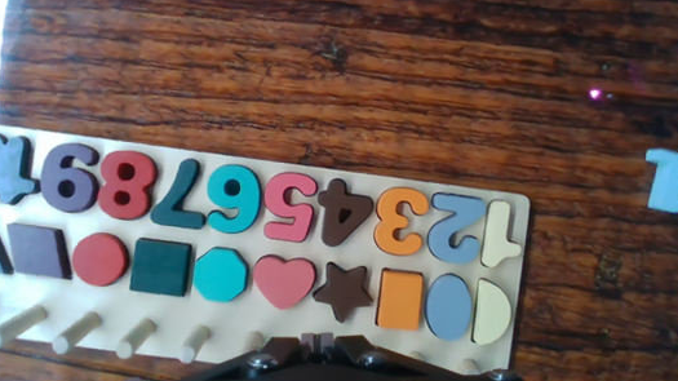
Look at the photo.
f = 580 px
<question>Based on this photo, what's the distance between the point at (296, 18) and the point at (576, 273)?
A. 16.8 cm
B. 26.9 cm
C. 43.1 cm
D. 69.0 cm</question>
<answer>B</answer>
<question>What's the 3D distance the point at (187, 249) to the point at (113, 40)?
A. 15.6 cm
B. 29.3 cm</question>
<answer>A</answer>
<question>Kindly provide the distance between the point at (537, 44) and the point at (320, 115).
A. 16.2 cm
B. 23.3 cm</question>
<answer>A</answer>
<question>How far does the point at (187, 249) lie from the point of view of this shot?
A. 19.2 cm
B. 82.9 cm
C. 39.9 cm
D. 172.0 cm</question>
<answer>C</answer>
